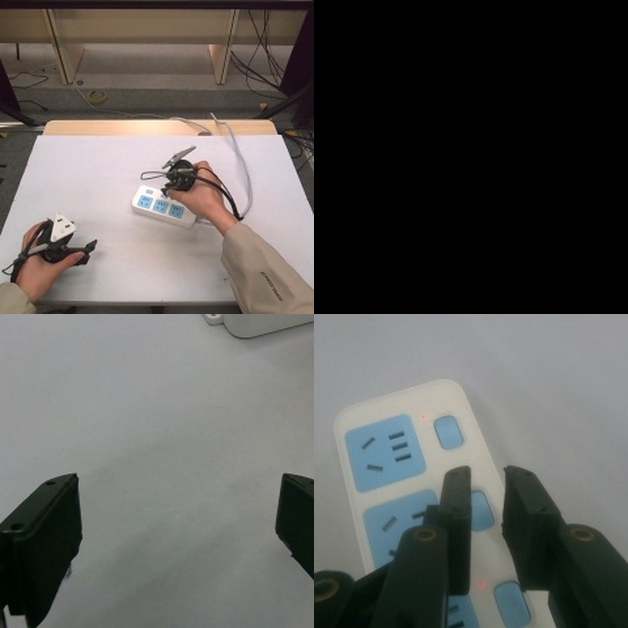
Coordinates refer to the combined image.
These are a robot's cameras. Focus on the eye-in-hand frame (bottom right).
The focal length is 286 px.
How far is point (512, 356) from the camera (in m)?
0.20
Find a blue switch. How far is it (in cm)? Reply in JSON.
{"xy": [449, 432], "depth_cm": 14.5}
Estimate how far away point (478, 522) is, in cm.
13.0
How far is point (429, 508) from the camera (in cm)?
9.0
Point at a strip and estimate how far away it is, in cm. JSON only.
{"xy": [402, 465], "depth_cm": 13.8}
